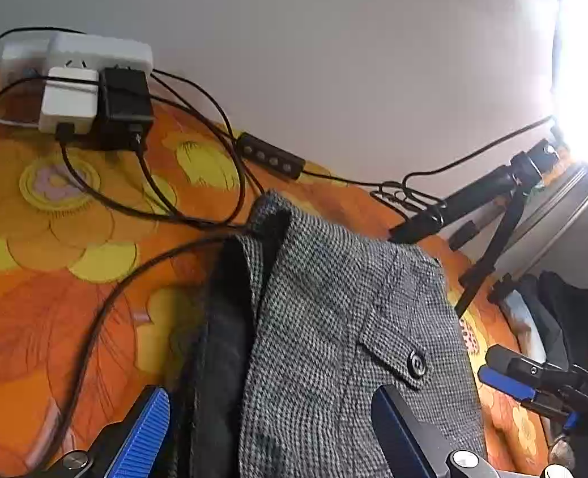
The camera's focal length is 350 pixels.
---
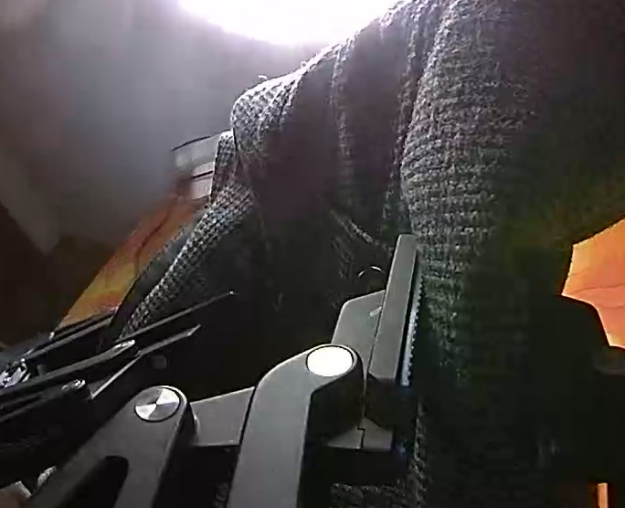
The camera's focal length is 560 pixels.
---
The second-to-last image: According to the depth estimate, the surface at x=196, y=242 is 0.222 m from the camera.
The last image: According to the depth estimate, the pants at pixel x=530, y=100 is 0.084 m from the camera.
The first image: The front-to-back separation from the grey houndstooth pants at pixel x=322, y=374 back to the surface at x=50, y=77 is 0.044 m.
